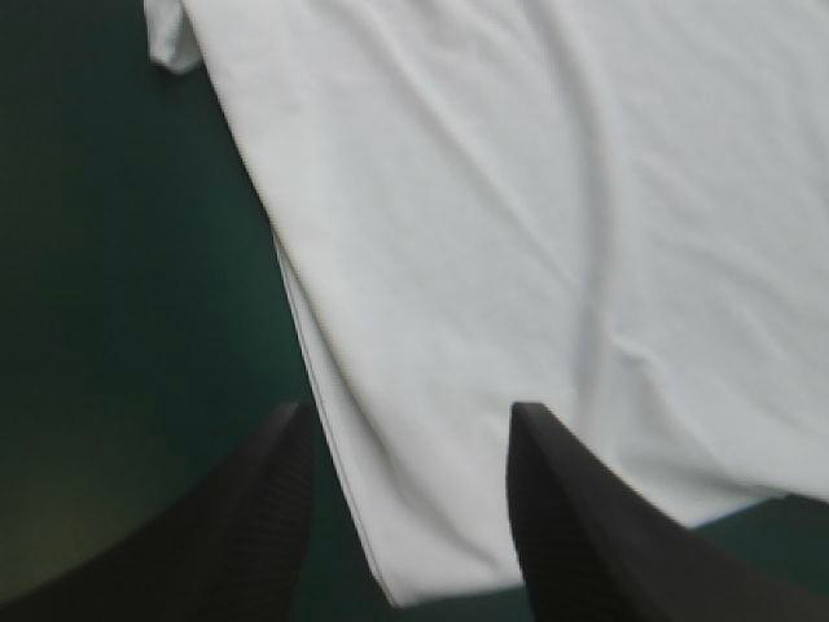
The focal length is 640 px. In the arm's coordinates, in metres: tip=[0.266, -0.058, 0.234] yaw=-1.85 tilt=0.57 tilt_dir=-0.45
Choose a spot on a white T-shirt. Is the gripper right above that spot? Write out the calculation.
White T-shirt: pixel (557, 204)
Spot straight below the gripper: (376, 424)
Gap right in the picture ≈ 0.087 m
Gap up in the picture ≈ 0.099 m
Picture right, in the arm's axes = (cos(yaw), sin(yaw)) = (cos(-1.85), sin(-1.85)) = (-0.276, -0.961)
Picture up, in the arm's axes = (-sin(yaw), cos(yaw)) = (0.961, -0.276)
Move = gap right × picture right + gap up × picture up = 0.087 × (-0.276, -0.961) + 0.099 × (0.961, -0.276) = (0.071, -0.111) m
Target = tip + move = (0.266, -0.058) + (0.071, -0.111) = (0.337, -0.169) m
Length of the move = √(0.071² + (-0.111)²) = 0.132 m
Lined up (within 0.02 m)? 0.132 ≥ 0.02, so no
